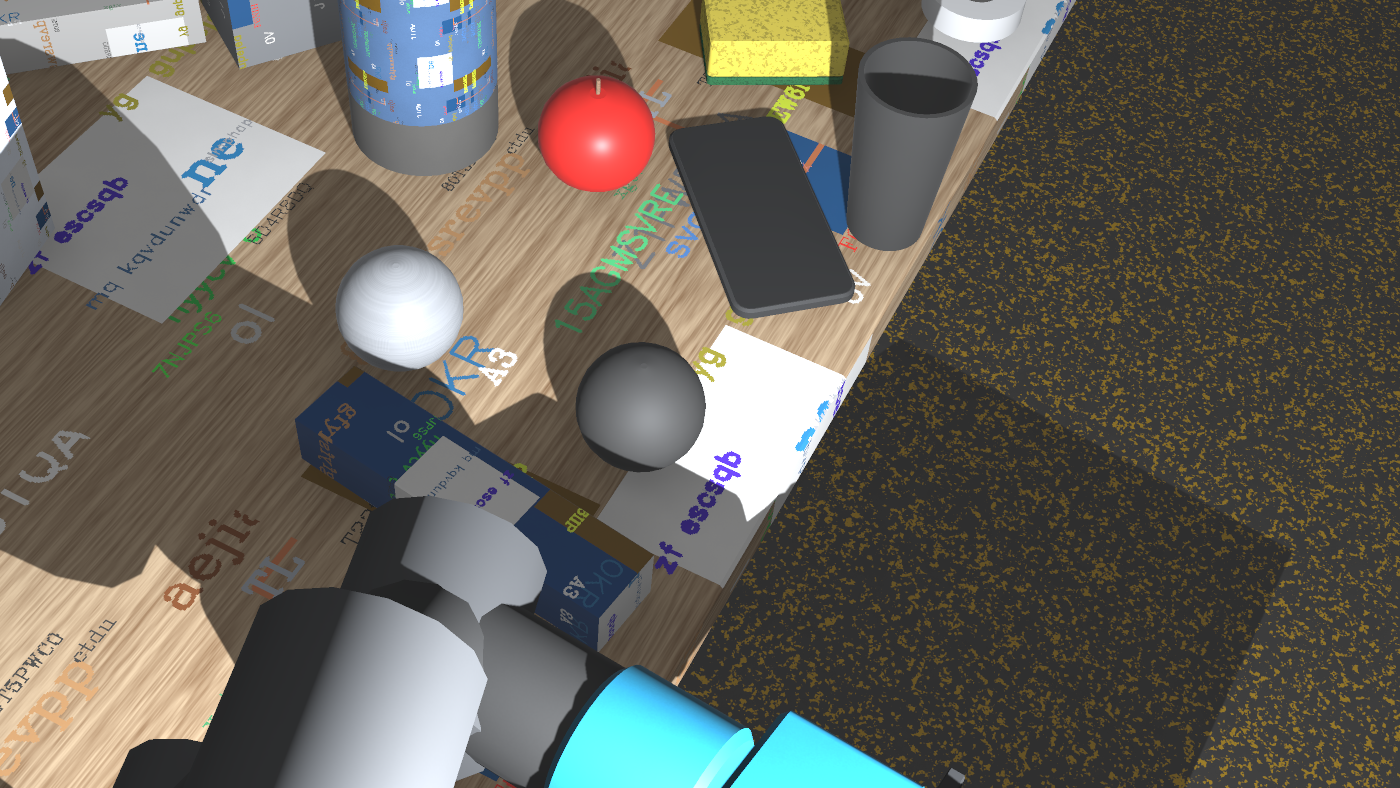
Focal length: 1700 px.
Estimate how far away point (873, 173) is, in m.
0.952
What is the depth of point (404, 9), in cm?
91.1
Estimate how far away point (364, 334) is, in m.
0.874
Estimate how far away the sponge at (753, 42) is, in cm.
106.4
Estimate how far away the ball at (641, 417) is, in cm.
85.7
